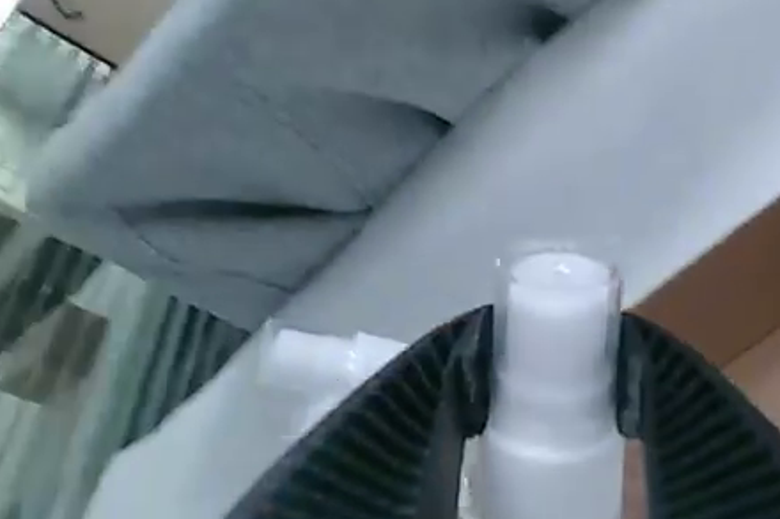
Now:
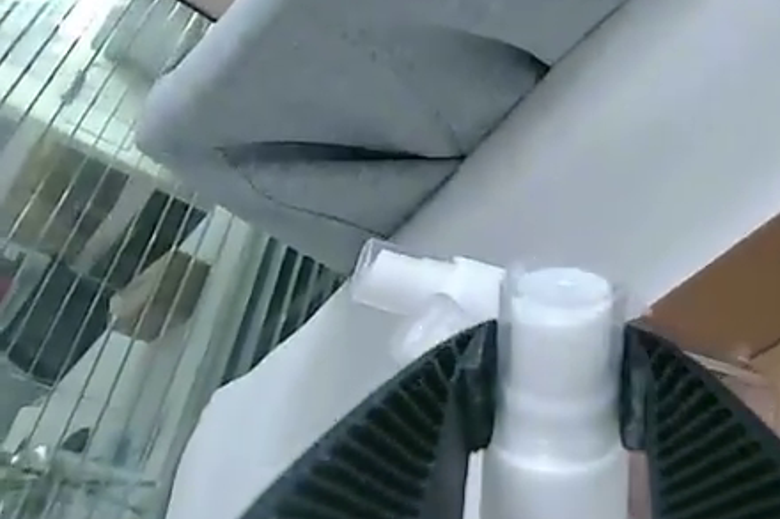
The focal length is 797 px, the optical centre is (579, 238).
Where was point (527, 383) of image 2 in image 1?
moved
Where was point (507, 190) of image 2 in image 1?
[413, 245]
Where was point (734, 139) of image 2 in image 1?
[625, 198]
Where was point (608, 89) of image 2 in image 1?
[508, 146]
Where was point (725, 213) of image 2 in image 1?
[618, 270]
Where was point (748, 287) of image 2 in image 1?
hidden
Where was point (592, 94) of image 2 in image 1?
[493, 151]
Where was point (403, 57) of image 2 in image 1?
[303, 119]
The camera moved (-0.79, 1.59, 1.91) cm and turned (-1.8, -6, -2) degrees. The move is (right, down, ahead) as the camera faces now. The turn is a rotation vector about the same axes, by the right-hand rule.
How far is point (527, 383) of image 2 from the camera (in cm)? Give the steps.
In image 1: it moved, so can't triangulate
Estimated depth ≈ 13.1 cm
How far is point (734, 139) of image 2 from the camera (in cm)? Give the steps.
In image 1: (625, 198)
Lens distortion: small
Without the rotation = (625, 198) rotated by (1.8, 6, 2) degrees = (712, 175)
Shift in y = 175 − 139 = 36 px
Pixels from centre = 175 − 238 = -63 px
Depth = (focal length × move down − pixels from centre × move ahead) / shift = (797 × 1.59 − (-63) × 1.91) / 36 = (1267.23 − (-120.33)) / 36 = 1387.56 / 36 = 38.5 cm
